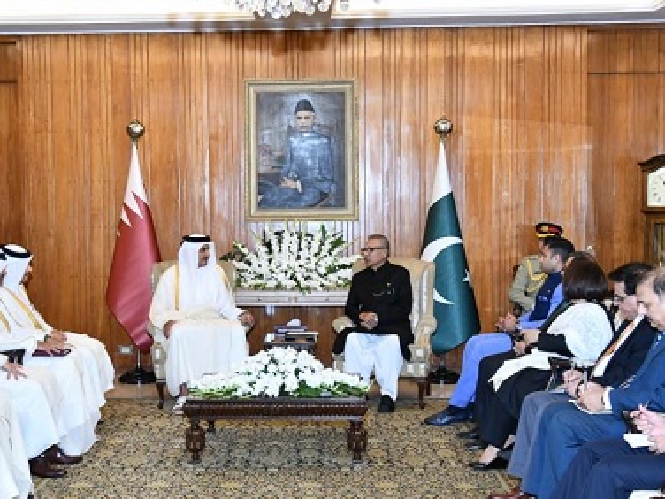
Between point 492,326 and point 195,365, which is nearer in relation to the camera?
point 195,365

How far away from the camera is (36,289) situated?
11.5 m

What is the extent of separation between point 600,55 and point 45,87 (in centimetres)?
580

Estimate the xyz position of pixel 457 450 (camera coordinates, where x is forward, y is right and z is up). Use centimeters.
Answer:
(811, 92, -148)

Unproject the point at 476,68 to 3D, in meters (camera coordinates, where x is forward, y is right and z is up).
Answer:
(11.50, 1.48, 1.86)

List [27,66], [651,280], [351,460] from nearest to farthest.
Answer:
[651,280]
[351,460]
[27,66]

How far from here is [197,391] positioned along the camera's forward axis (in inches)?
293

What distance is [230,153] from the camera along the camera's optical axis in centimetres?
1145

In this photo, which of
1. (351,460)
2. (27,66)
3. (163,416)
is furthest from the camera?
(27,66)

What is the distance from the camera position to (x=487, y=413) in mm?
7751

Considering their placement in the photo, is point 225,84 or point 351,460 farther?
point 225,84

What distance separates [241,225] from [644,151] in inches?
169

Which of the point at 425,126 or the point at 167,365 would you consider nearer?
the point at 167,365

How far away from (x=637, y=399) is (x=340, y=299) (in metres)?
5.47

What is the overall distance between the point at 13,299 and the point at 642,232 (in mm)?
6678

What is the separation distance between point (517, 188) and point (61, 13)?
16.3ft

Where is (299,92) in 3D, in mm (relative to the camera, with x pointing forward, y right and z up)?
(11465, -343, 1626)

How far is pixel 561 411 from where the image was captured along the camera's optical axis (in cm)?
599

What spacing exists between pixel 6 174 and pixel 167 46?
2.20 m

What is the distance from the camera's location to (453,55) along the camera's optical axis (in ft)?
37.7

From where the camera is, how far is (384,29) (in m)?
11.4

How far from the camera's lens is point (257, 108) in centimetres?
1144

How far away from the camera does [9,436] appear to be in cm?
632
